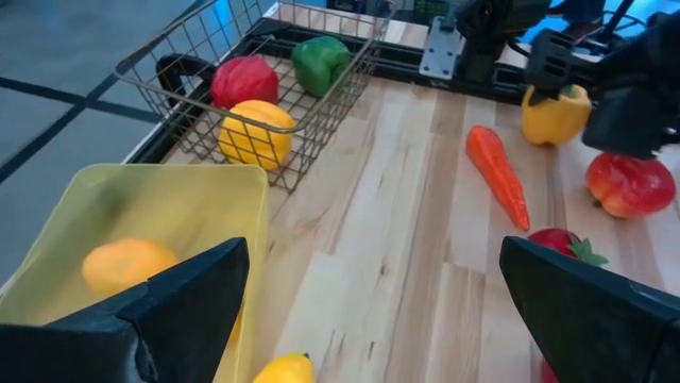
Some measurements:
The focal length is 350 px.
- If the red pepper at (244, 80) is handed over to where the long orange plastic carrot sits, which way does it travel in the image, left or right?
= right
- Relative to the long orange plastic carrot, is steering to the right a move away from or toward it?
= toward
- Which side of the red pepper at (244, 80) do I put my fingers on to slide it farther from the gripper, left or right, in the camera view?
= right
